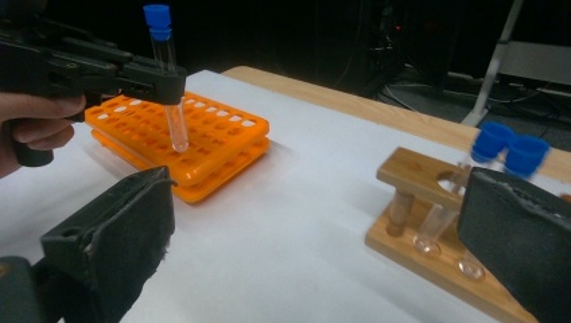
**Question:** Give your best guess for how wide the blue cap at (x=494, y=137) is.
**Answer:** 0.014 metres

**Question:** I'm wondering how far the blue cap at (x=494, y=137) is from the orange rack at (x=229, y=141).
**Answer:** 0.230 metres

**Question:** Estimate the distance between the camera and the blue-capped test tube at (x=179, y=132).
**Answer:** 0.248 metres

